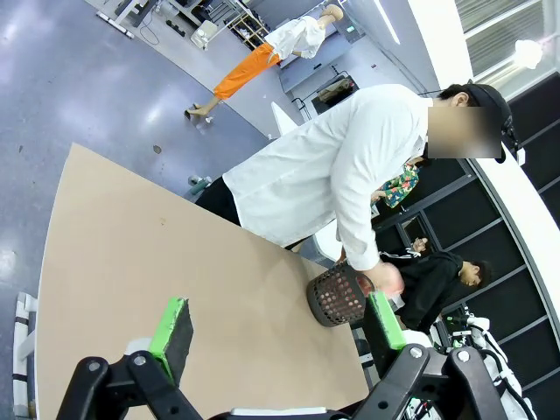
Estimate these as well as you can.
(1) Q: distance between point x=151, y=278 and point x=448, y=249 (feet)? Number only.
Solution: 15.5
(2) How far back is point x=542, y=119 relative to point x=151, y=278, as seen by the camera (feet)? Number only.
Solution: 9.5
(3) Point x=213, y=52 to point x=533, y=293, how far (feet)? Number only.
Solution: 19.0
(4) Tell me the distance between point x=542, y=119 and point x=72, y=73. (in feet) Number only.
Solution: 18.9
